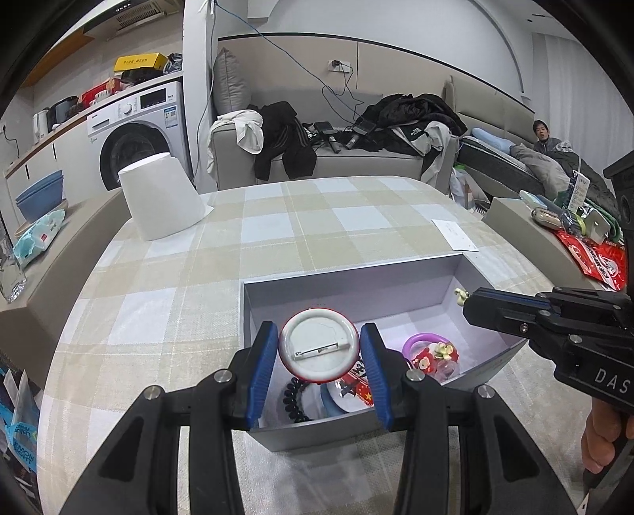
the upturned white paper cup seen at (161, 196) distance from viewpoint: 29.4 centimeters.
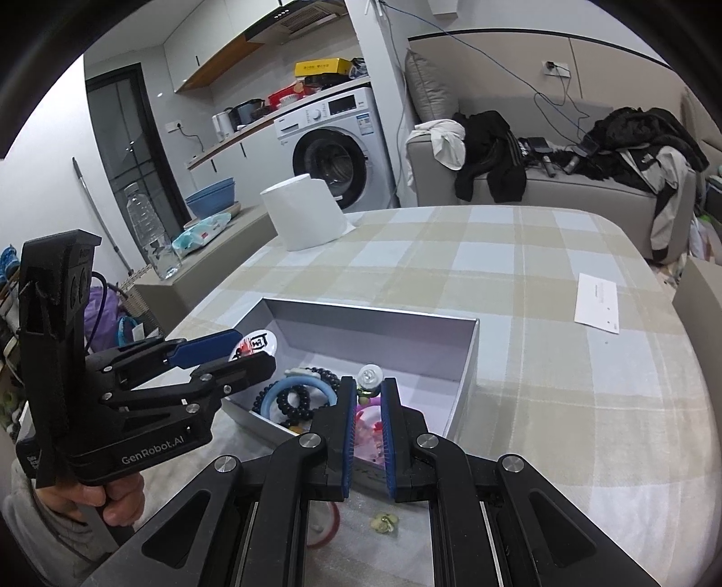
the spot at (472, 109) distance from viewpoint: 115.8 centimeters.
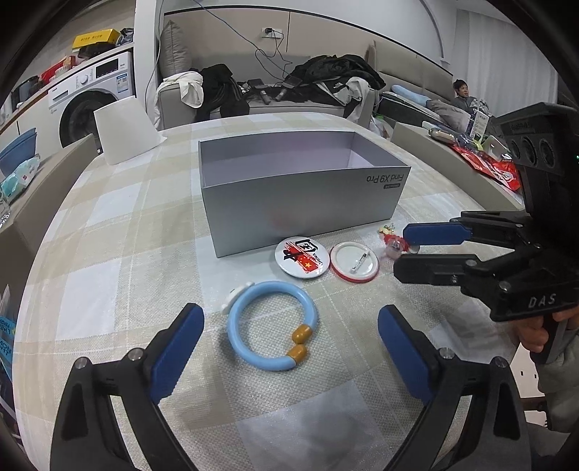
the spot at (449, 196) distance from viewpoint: 28.7 centimeters.
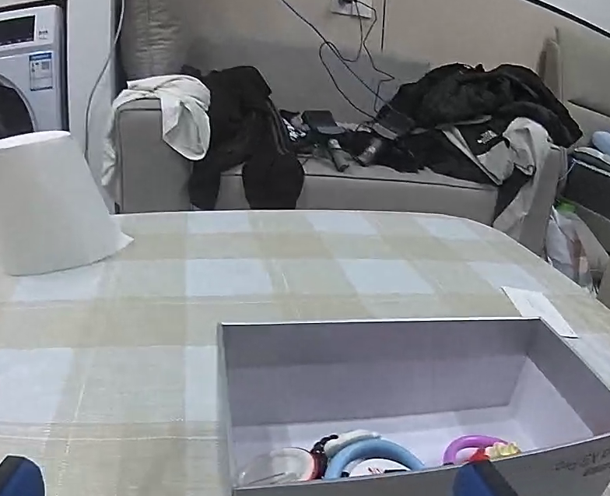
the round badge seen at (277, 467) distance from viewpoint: 19.9 centimeters.
